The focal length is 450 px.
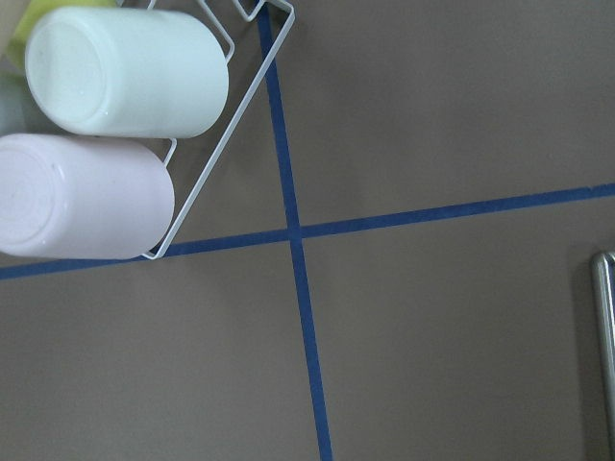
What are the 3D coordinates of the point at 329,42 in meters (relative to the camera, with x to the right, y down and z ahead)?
(0.017, -0.152, 0.357)

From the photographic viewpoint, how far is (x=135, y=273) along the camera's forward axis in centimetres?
36.8

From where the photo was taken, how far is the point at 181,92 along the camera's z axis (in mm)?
239

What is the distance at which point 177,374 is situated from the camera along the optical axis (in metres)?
0.369

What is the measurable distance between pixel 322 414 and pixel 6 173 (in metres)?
0.281

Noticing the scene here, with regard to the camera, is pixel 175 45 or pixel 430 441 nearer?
pixel 175 45

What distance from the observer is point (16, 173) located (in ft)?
0.664

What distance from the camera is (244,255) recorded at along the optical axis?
14.32 inches

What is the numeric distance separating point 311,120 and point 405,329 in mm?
185

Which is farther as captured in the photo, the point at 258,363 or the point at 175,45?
the point at 258,363

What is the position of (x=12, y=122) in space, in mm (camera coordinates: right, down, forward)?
(-152, -57, 229)

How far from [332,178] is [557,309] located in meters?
0.206

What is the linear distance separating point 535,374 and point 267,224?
0.805 ft

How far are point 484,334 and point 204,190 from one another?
25.4cm

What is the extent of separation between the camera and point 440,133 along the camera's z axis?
0.354 metres

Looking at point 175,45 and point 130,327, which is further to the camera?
point 130,327

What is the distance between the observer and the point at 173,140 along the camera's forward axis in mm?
357

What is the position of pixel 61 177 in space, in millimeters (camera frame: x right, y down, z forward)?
(-111, -25, 202)

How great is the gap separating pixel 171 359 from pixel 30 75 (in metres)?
0.239

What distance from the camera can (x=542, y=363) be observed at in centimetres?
35.5

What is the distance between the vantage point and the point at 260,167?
361 mm
